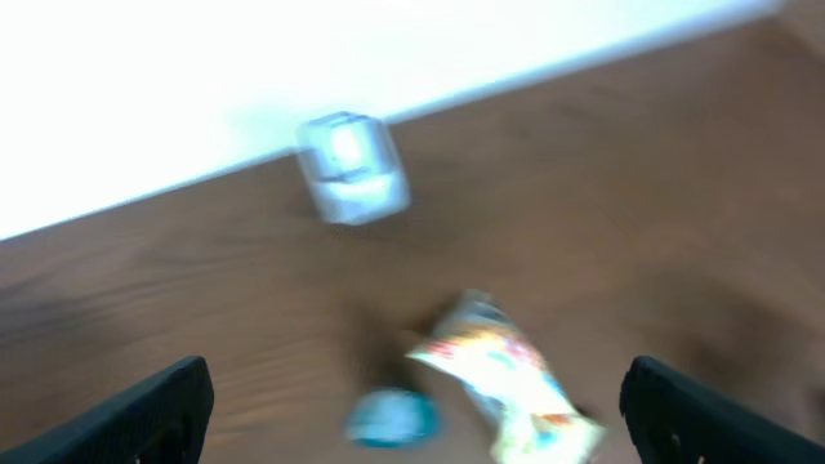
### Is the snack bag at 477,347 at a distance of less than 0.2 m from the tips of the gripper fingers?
no

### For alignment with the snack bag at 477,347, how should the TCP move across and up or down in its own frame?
right by 0.063 m, down by 0.221 m

